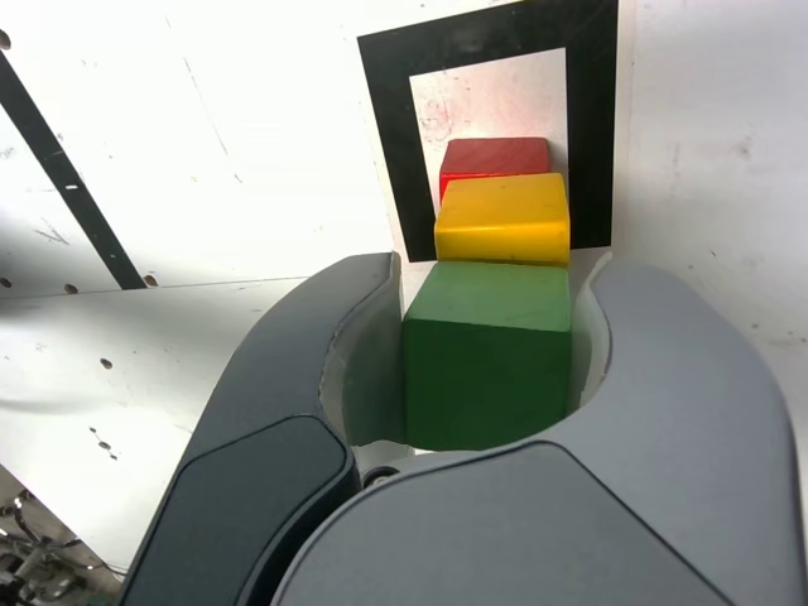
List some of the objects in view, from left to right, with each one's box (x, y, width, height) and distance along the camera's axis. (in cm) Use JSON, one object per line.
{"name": "yellow block", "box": [434, 173, 135, 93], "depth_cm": 14.5}
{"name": "red block", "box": [439, 138, 111, 64], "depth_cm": 19.5}

